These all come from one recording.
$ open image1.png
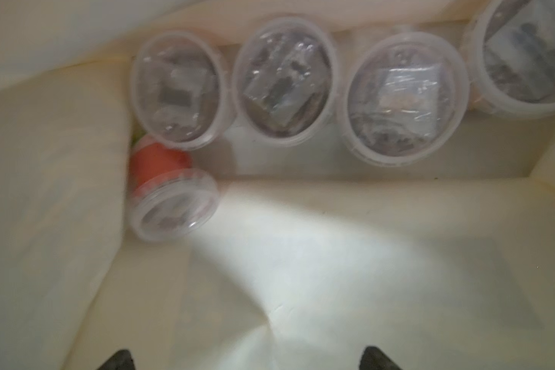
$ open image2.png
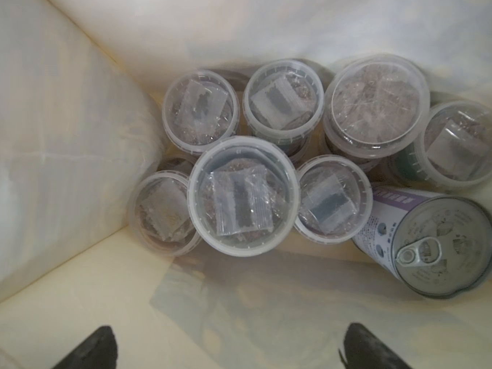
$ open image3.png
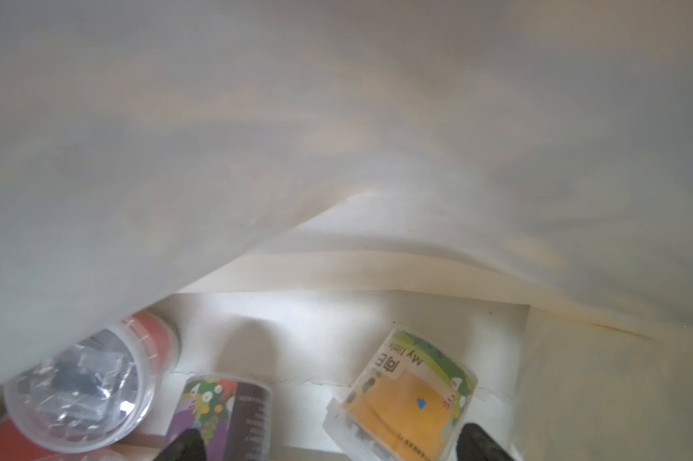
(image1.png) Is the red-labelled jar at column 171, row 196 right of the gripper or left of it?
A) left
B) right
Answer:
A
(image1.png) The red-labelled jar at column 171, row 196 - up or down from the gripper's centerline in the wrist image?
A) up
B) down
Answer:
A
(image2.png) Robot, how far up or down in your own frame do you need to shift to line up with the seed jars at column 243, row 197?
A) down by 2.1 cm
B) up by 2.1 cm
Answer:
B
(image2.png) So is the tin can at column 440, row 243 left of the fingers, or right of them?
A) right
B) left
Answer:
A
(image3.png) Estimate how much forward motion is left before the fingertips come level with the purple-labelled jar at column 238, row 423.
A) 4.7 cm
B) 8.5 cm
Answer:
A
